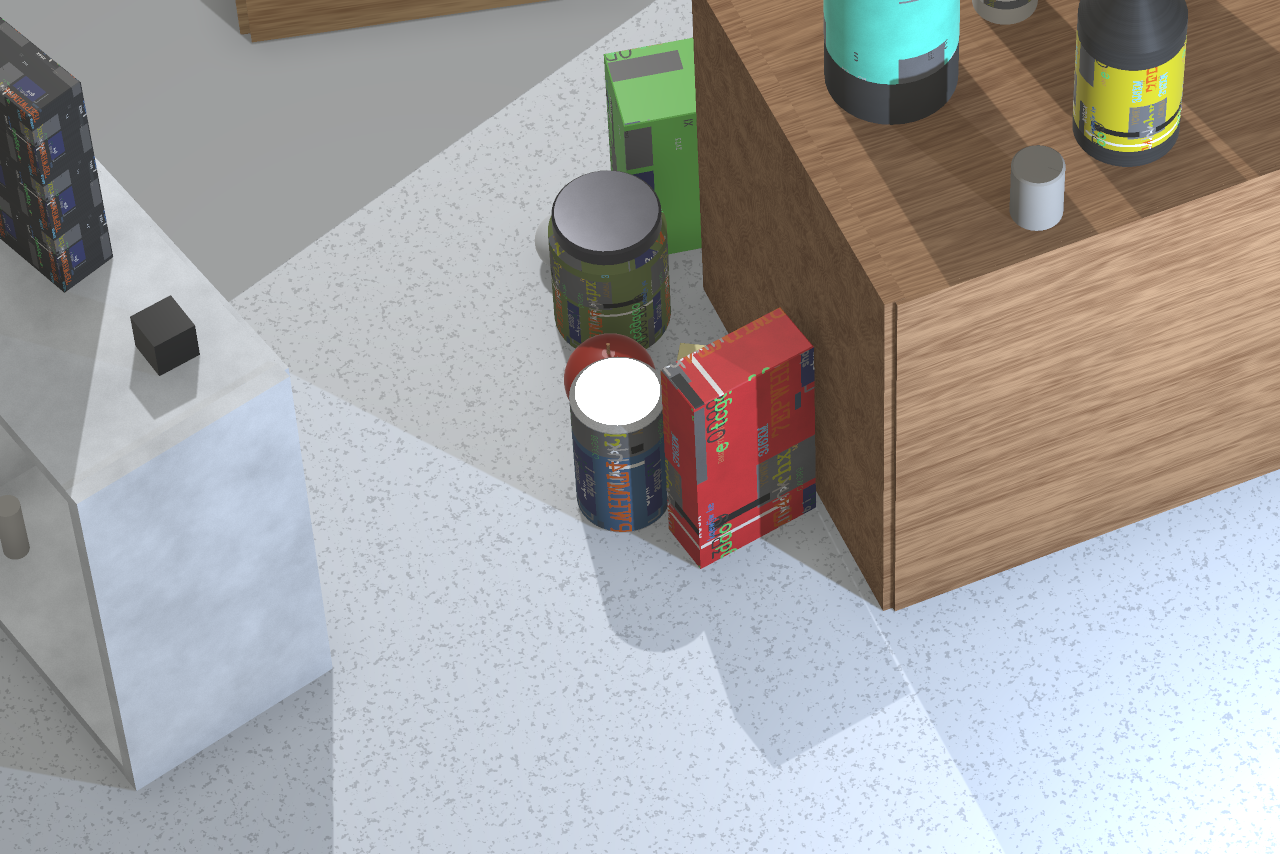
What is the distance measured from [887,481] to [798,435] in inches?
4.45

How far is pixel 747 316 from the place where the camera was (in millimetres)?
3571

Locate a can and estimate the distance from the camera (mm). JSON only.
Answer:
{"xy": [619, 444], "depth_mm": 3452}

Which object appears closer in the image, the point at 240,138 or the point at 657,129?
the point at 657,129

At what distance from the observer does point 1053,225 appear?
3.254 m

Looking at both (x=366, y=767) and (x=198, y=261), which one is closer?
(x=366, y=767)

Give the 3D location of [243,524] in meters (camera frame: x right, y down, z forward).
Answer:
(-0.257, 0.063, 3.294)

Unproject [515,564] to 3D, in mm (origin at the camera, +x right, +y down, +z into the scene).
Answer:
(-86, 95, 3525)

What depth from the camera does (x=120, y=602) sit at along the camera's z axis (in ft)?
10.708

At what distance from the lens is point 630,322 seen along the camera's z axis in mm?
3595

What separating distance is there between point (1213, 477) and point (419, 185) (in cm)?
63.4

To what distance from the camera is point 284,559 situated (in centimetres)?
335.1

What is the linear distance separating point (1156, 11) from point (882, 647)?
0.522 m

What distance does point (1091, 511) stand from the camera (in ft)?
11.465

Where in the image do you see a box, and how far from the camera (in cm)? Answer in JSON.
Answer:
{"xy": [739, 437], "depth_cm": 342.6}

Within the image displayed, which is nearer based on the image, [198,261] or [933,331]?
[933,331]

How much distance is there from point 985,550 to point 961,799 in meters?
0.185

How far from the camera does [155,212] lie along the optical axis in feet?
15.503

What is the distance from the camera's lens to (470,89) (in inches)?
189.10
